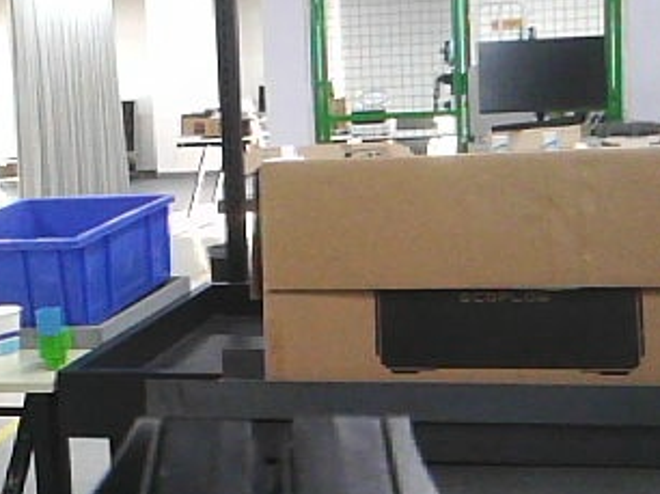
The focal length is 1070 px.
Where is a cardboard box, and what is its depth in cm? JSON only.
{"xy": [538, 266], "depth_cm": 102.0}
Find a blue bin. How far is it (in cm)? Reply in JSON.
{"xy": [91, 255], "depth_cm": 177.7}
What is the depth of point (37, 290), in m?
1.76
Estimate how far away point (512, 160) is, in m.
1.01
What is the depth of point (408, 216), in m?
1.05
